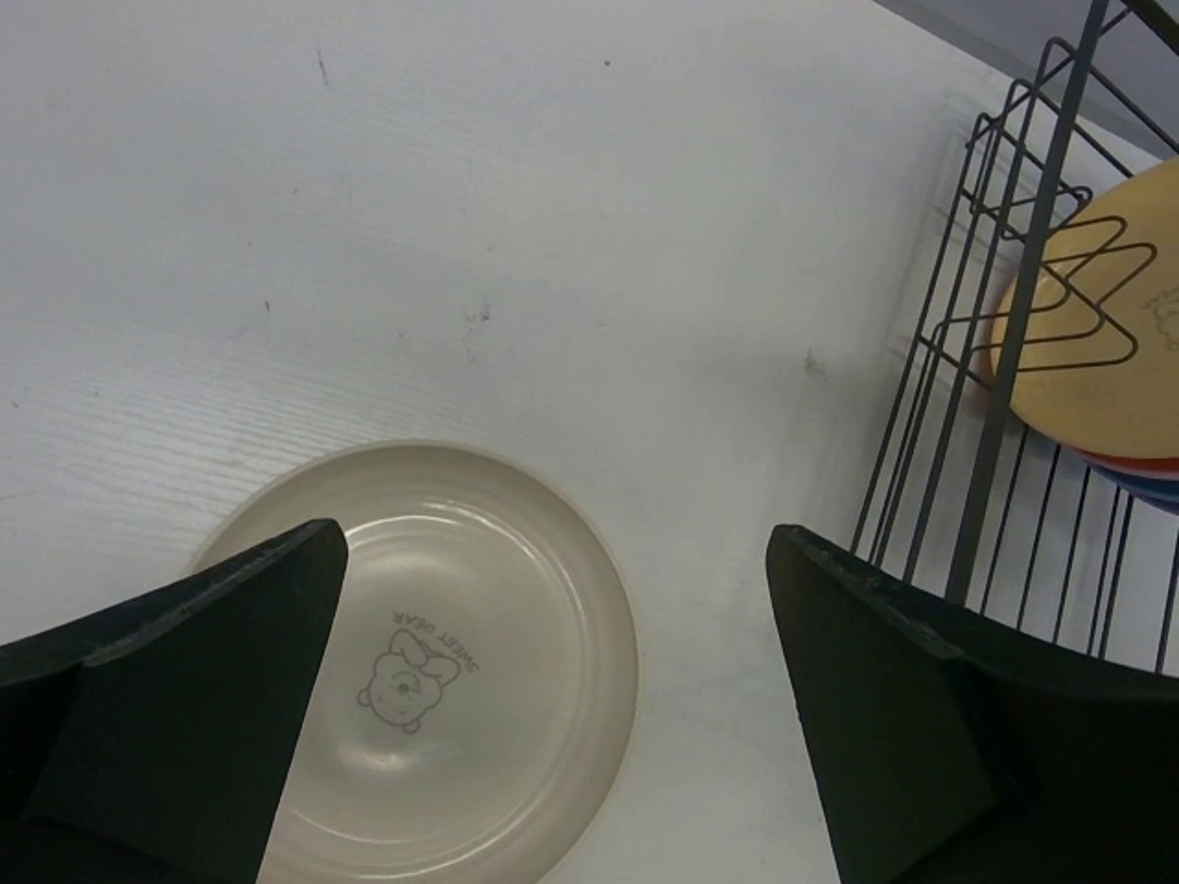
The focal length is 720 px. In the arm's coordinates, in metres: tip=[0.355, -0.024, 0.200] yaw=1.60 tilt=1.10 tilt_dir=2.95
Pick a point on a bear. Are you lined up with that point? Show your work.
Bear: at (408, 682)
Spot straight below the gripper: (407, 555)
Error right in the picture ≈ 0.003 m
Error up in the picture ≈ -0.054 m
Picture right, in the arm's axes = (cos(yaw), sin(yaw)) = (cos(1.60), sin(1.60)) = (-0.029, 1.000)
Picture up, in the arm's axes = (-sin(yaw), cos(yaw)) = (-1.000, -0.029)
Move = error right × picture right + error up × picture up = 0.003 × (-0.029, 1.000) + (-0.054) × (-1.000, -0.029) = (0.054, 0.005) m
New position = tip + move = (0.355, -0.024) + (0.054, 0.005) = (0.409, -0.019) m
Distance to move = √(0.054² + 0.005²) = 0.054 m
Lined up (within 0.02 m)? 0.054 ≥ 0.02, so no
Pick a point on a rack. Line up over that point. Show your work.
Rack: at (940, 487)
Spot straight below the gripper: (407, 555)
Error right in the picture ≈ 0.315 m
Error up in the picture ≈ 0.047 m
Picture right, in the arm's axes = (cos(yaw), sin(yaw)) = (cos(1.60), sin(1.60)) = (-0.029, 1.000)
Picture up, in the arm's axes = (-sin(yaw), cos(yaw)) = (-1.000, -0.029)
Move = error right × picture right + error up × picture up = 0.315 × (-0.029, 1.000) + 0.047 × (-1.000, -0.029) = (-0.056, 0.314) m
New position = tip + move = (0.355, -0.024) + (-0.056, 0.314) = (0.299, 0.290) m
Distance to move = √((-0.056)² + 0.314²) = 0.319 m
Lined up already (within 0.02 m)? 0.319 ≥ 0.02, so no
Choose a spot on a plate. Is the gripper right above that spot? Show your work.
Plate: at (1098, 369)
Spot straight below the gripper: (407, 555)
Error right in the picture ≈ 0.367 m
Error up in the picture ≈ 0.109 m
Picture right, in the arm's axes = (cos(yaw), sin(yaw)) = (cos(1.60), sin(1.60)) = (-0.029, 1.000)
Picture up, in the arm's axes = (-sin(yaw), cos(yaw)) = (-1.000, -0.029)
Move = error right × picture right + error up × picture up = 0.367 × (-0.029, 1.000) + 0.109 × (-1.000, -0.029) = (-0.120, 0.364) m
New position = tip + move = (0.355, -0.024) + (-0.120, 0.364) = (0.235, 0.340) m
Distance to move = √((-0.120)² + 0.364²) = 0.383 m
Lined up (within 0.02 m)? 0.383 ≥ 0.02, so no
